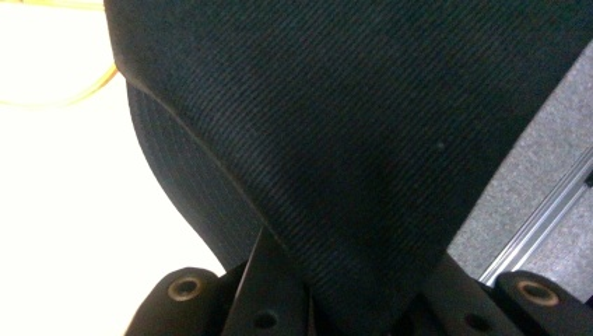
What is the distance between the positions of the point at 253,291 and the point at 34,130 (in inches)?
10.25

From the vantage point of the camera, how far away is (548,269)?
101.8 cm

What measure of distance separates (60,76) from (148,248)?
149 mm

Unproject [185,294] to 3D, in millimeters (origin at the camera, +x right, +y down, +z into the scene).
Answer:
(-23, 26, 62)

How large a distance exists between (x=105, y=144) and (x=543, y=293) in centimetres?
26.9

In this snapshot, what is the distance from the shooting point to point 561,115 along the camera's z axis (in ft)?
3.235

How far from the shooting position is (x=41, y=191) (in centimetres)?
23.4

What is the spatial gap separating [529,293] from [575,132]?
1.291 metres

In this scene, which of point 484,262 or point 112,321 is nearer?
point 112,321

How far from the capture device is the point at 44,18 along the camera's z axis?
0.224m

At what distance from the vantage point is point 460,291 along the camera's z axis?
6.0cm

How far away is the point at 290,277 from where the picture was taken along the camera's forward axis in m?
0.066

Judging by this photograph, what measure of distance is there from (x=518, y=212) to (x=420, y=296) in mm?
1180

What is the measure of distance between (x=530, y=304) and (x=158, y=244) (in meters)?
0.250

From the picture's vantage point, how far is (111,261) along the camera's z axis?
245mm

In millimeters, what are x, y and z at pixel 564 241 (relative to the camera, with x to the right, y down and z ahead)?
(909, 246, 1018)

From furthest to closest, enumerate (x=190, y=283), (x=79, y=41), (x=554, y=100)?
1. (x=554, y=100)
2. (x=79, y=41)
3. (x=190, y=283)

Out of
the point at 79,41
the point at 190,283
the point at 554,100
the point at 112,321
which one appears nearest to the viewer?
the point at 190,283

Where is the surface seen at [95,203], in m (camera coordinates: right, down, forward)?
(-0.159, 0.028, 0.240)

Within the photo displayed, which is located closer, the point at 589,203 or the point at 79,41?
the point at 79,41

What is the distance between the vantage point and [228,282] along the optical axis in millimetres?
70

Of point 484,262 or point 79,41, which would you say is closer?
point 79,41

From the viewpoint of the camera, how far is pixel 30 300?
241mm
